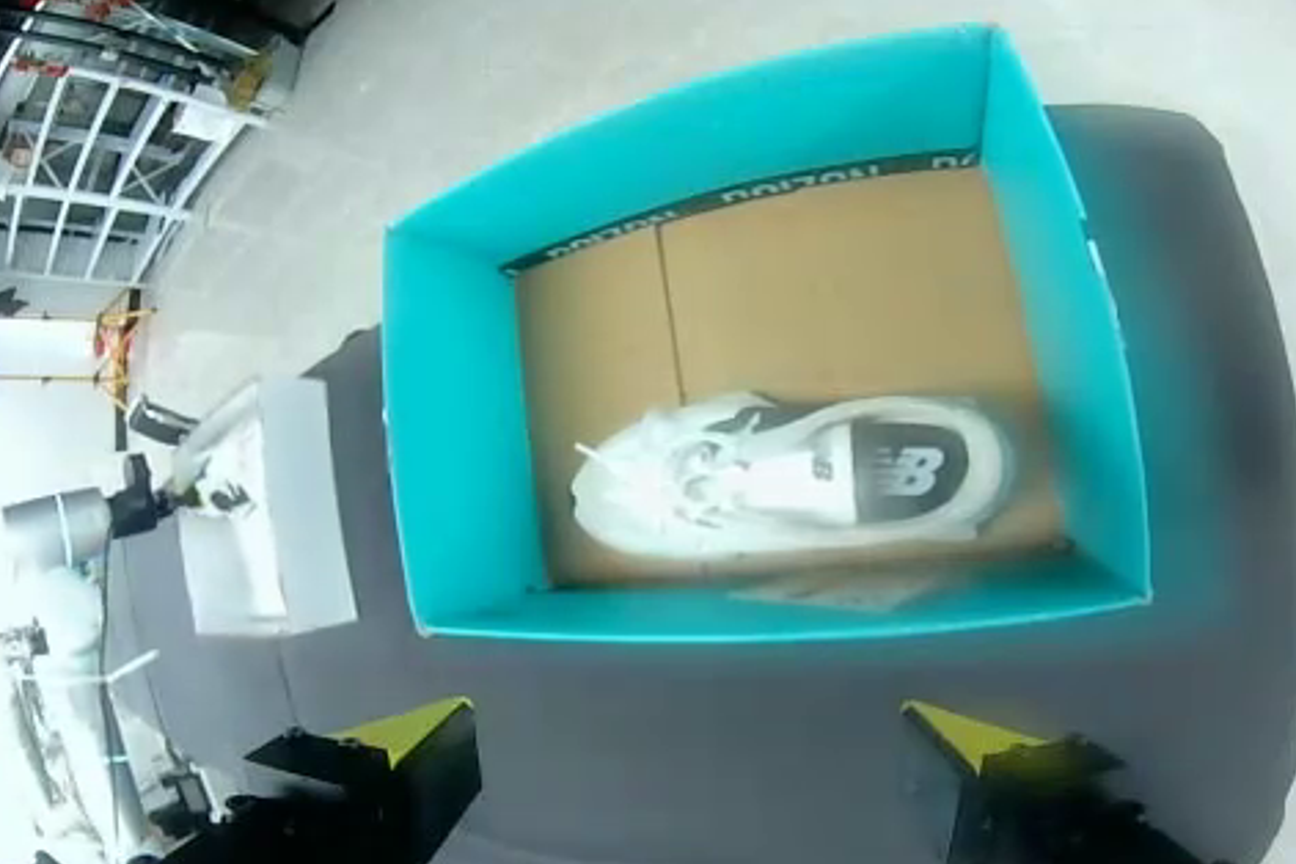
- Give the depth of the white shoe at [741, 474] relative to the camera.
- 32.4 cm
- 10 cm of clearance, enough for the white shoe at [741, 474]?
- Yes
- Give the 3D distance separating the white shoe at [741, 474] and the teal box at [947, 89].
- 26.0 cm
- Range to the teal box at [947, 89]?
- 24.6 cm
